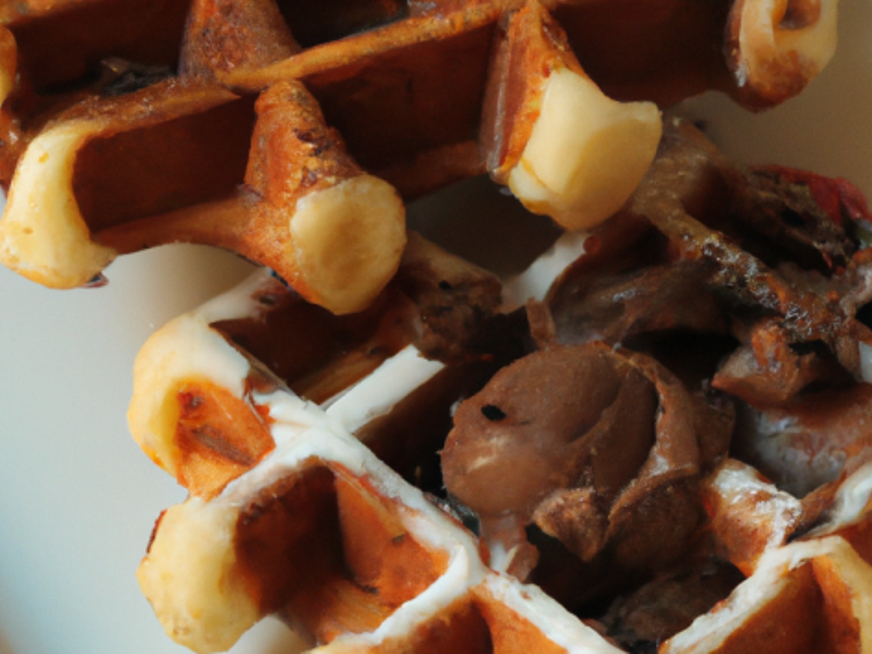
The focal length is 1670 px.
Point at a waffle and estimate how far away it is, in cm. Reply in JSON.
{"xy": [609, 439], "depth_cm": 18.4}
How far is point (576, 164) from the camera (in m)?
0.193
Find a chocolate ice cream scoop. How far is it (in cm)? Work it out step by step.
Pixel: (587, 450)
Edges: (450, 435), (708, 465)
Size in pixels = √((708 - 450)² + (465 - 435)²) = 260 px
Physical size ≈ 2.9 cm
Distance = focal length × physical size / size in pixels = 1670 × 2.9 / 260 = 18.6 cm
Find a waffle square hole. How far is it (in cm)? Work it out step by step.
Pixel: (106, 37)
Edges: (21, 67), (188, 10)
Size in pixels = √((188 - 21)² + (67 - 10)²) = 176 px
Physical size ≈ 2.2 cm
Distance = focal length × physical size / size in pixels = 1670 × 2.2 / 176 = 20.9 cm
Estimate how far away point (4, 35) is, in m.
0.199
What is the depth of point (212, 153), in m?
0.203
